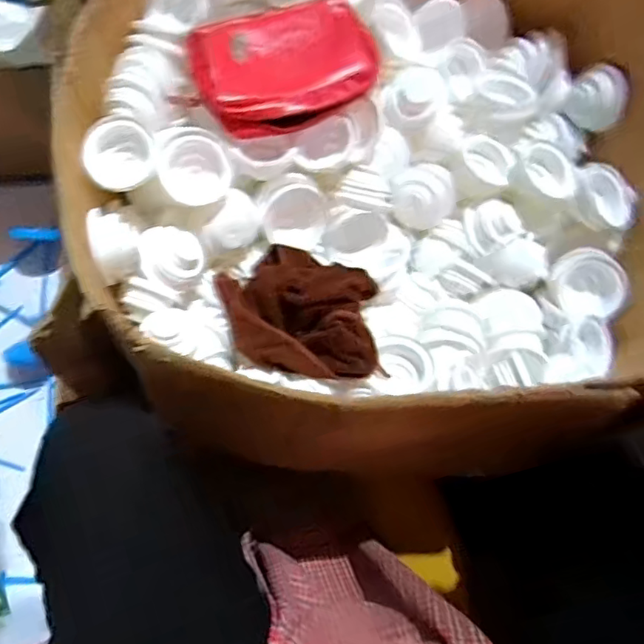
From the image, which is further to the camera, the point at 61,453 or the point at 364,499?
the point at 364,499

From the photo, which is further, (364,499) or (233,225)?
(364,499)

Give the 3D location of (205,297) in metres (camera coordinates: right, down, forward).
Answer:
(-0.128, -0.026, 0.598)

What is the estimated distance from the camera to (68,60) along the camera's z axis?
1.719 ft

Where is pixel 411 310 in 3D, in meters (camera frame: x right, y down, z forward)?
(0.099, -0.013, 0.681)

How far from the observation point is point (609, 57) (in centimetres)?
72.7

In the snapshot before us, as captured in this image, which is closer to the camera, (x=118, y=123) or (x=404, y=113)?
(x=118, y=123)

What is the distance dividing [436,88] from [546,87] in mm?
161

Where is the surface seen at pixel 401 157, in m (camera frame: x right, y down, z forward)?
(0.086, -0.188, 0.682)

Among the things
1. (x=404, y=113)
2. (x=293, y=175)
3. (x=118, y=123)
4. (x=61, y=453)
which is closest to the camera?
(x=61, y=453)

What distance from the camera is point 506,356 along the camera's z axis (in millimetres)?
594

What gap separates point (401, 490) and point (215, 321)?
397 millimetres

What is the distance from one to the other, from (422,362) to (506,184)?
0.838 feet

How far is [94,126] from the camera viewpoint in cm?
54.1

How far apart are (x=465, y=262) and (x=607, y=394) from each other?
0.851 ft

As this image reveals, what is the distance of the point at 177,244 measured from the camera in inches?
22.57

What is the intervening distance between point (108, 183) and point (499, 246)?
0.447m

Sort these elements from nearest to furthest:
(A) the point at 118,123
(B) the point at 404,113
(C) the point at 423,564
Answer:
(A) the point at 118,123
(B) the point at 404,113
(C) the point at 423,564

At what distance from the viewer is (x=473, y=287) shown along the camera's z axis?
725 mm

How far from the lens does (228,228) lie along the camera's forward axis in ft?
1.912

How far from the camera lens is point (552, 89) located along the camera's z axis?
29.61 inches

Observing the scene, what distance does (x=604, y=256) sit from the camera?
2.270ft

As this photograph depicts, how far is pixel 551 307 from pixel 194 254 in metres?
0.420
